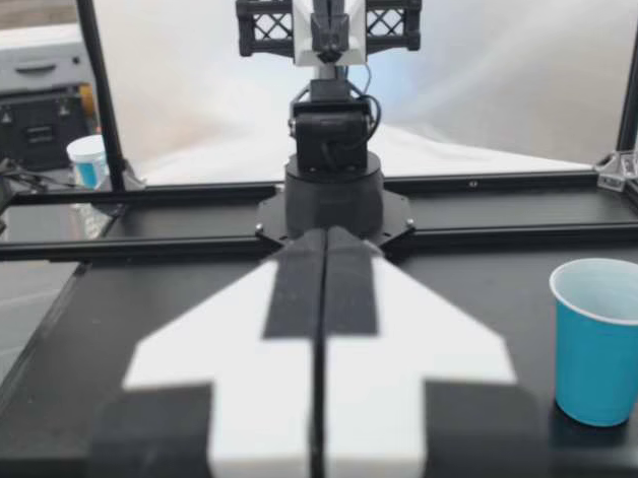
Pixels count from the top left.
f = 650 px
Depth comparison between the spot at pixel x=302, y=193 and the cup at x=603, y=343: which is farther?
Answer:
The spot at pixel x=302, y=193
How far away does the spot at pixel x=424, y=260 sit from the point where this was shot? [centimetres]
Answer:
79.6 cm
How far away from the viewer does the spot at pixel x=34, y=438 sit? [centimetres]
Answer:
53.7 cm
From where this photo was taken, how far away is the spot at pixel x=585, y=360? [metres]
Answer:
0.513 m
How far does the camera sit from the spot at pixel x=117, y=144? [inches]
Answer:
37.0 in
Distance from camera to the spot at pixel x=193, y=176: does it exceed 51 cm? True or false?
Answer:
True
